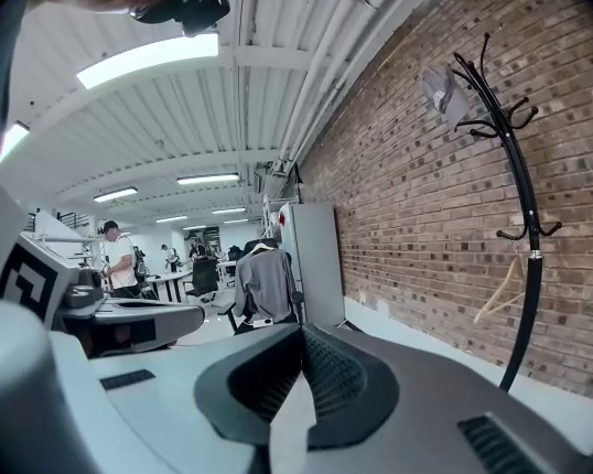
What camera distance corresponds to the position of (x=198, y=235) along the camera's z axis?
175.09 inches

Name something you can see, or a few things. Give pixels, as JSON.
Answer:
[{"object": "stand", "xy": [520, 237]}]

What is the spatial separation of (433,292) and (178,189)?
5370 mm

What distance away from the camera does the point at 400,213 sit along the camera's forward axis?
3.618ft

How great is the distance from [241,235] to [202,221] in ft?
4.296

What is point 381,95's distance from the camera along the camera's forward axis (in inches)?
40.47

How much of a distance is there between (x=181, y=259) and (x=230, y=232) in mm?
1824

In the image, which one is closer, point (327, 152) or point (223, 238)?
point (327, 152)

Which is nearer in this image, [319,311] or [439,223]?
[439,223]

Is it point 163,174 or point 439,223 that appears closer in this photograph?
point 439,223

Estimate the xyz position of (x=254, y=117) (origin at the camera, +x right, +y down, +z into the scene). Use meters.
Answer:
(-0.651, -1.809, 2.195)

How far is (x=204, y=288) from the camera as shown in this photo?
303.8cm

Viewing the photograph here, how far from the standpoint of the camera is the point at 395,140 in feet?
3.376

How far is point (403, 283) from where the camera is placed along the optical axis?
1.116 metres

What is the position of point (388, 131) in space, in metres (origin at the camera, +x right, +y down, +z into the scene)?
(0.702, -0.818, 1.067)

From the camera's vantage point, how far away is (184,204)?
14.461 ft

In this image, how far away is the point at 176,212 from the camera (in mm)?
4390

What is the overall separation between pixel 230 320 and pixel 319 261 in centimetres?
110.5
